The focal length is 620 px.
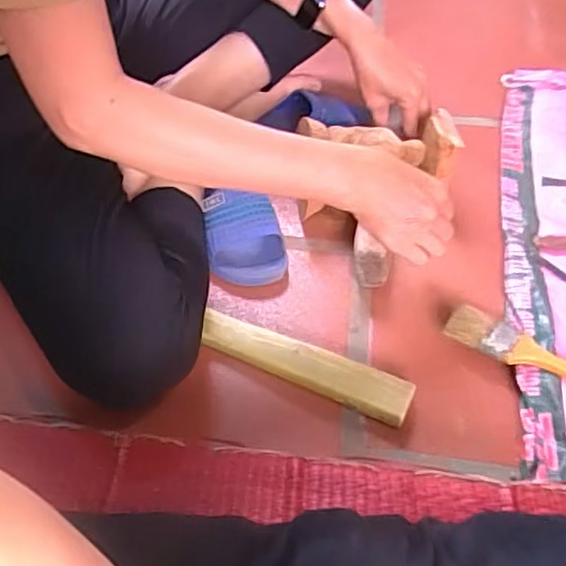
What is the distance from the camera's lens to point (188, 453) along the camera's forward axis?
1.760 feet

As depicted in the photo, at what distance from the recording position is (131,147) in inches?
19.78

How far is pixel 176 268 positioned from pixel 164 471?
0.175 m

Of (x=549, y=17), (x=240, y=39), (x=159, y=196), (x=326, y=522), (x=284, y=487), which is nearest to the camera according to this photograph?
(x=326, y=522)

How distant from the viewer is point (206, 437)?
21.57 inches

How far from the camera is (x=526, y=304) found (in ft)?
2.082

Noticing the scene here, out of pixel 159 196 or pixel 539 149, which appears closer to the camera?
pixel 159 196

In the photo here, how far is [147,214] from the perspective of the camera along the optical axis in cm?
56.9

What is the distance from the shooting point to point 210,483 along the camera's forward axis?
0.518 metres

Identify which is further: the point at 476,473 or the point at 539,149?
the point at 539,149

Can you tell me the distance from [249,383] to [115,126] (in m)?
0.258

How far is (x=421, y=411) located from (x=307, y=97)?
427 mm

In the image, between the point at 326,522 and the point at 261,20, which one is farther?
the point at 261,20

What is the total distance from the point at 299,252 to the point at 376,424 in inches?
8.82

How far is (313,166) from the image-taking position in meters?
0.536

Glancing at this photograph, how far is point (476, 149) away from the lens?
2.573 ft

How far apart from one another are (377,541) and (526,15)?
0.921 meters

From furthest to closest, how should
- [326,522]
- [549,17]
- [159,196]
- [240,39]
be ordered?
[549,17] → [240,39] → [159,196] → [326,522]

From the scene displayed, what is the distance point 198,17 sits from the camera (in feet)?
2.533

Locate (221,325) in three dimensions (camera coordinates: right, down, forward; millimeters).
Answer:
(-62, 43, 609)

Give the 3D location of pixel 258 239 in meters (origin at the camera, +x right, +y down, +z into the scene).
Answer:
(-0.028, -0.046, 0.670)

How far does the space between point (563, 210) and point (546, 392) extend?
254mm

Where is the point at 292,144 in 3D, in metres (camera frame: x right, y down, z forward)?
(0.007, -0.115, 0.532)
